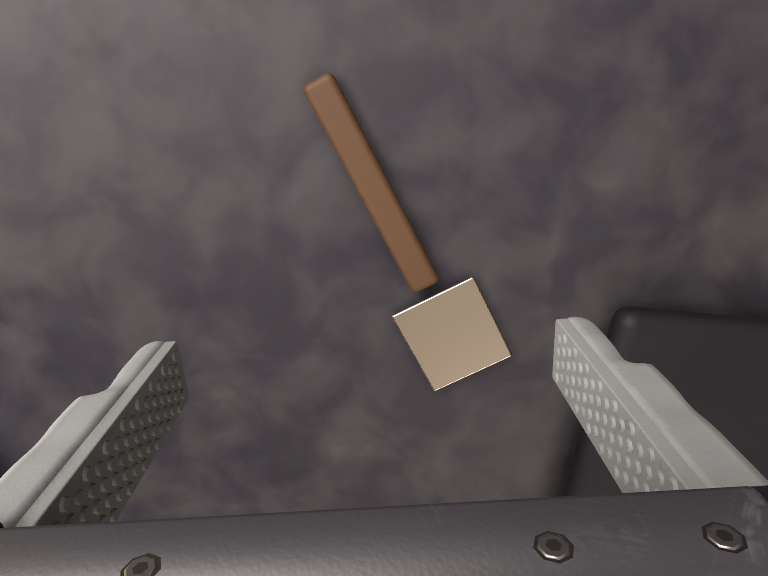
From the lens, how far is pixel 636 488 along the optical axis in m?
0.110

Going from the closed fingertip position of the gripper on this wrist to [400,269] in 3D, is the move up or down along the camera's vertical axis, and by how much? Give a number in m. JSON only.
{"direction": "up", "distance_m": 0.032}

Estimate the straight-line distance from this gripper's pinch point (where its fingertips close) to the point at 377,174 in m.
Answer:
0.153

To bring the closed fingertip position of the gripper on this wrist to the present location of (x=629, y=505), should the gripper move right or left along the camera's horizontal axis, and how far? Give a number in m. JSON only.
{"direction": "right", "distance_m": 0.037}

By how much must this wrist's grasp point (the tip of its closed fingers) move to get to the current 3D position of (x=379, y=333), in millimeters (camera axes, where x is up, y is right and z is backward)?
(-7, 2, -172)

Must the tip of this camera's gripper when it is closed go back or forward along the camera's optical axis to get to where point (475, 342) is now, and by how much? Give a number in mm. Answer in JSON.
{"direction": "forward", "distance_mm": 171}

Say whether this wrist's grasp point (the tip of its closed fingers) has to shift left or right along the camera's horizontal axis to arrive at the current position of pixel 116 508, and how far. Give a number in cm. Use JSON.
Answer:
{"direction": "left", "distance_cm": 5.4}

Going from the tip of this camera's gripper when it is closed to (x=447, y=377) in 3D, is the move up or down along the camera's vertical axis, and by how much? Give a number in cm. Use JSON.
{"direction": "down", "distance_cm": 3.5}

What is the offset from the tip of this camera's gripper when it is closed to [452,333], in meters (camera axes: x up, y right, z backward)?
(-0.007, 0.047, -0.168)

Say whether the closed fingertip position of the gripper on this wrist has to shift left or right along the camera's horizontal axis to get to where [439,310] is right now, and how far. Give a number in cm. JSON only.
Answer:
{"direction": "right", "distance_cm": 3.8}

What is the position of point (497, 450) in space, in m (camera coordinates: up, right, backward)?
(-0.110, 0.077, -0.367)

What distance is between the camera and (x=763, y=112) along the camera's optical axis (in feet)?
0.956

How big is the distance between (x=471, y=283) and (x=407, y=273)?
0.039 m

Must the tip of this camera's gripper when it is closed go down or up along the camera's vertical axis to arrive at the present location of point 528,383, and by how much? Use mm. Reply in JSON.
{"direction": "down", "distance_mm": 40}

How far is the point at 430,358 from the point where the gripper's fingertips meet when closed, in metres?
0.179

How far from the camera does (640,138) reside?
295mm

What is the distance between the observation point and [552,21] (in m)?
0.274

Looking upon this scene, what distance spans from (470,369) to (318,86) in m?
0.189

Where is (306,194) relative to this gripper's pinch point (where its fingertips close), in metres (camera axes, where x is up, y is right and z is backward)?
(0.074, -0.039, -0.140)
